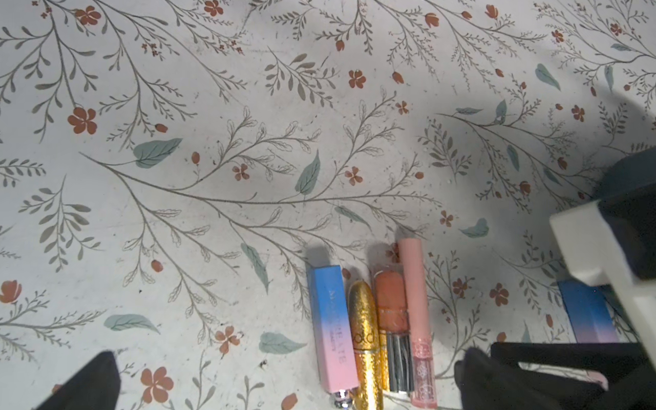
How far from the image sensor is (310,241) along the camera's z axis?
251mm

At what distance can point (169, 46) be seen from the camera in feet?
0.775

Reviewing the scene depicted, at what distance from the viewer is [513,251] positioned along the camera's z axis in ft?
1.018

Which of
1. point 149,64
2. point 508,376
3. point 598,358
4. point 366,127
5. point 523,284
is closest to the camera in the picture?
point 508,376

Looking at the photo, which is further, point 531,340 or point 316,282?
point 531,340

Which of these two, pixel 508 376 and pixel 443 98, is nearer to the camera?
pixel 508 376

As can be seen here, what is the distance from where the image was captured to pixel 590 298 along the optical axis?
30.3 centimetres

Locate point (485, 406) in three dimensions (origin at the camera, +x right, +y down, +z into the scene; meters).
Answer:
(0.037, 0.045, 0.093)

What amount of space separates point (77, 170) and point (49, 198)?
2.2cm

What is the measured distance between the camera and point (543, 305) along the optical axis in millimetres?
311

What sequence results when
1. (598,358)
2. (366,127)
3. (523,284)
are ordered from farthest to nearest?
1. (523,284)
2. (366,127)
3. (598,358)

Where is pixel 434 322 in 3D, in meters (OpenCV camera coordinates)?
(0.075, 0.079, 0.275)

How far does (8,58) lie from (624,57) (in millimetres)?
578

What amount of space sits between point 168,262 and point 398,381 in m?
0.164

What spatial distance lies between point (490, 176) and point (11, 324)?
356mm

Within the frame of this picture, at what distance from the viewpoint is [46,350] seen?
186 mm

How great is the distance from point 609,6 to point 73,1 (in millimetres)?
544

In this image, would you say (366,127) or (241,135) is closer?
(241,135)

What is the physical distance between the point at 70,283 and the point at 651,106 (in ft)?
1.833

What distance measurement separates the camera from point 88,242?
201 millimetres

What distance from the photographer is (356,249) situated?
0.862 feet

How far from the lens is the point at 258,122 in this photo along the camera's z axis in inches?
9.89

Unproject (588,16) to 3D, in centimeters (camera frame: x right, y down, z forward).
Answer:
(28.5, -19.8, 40.3)
